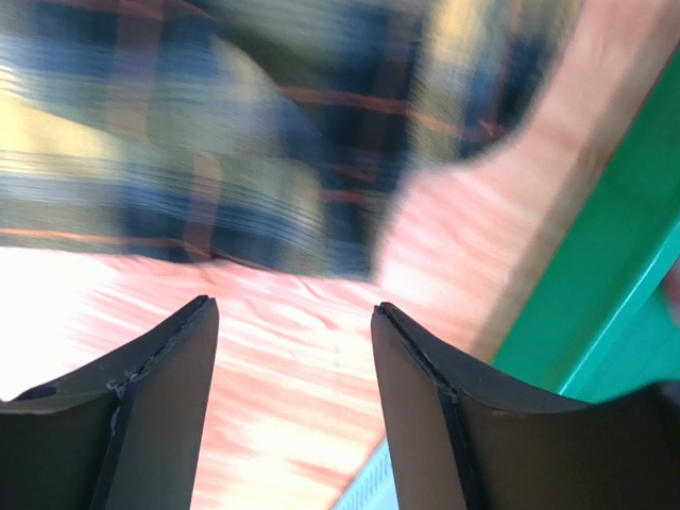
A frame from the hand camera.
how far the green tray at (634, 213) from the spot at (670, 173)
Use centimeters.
2.1 cm
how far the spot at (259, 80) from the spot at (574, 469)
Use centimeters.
18.1 cm
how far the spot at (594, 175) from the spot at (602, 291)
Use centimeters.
6.5 cm
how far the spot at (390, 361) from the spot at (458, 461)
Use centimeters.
4.9 cm
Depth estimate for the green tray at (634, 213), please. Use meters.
0.215 m
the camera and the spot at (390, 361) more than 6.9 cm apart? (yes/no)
yes
